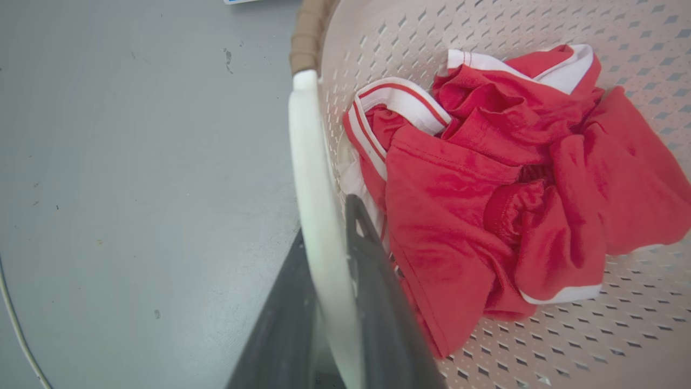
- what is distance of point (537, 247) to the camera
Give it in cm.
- 20.9 cm.
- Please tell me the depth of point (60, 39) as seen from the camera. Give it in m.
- About 0.391 m from the camera.
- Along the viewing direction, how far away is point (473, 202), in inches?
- I'd estimate 8.8 in.
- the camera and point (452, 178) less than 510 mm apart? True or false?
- true
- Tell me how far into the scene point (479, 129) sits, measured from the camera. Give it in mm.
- Roughly 221 mm from the viewpoint.
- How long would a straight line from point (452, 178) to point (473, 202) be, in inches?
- I'd say 1.2 in.
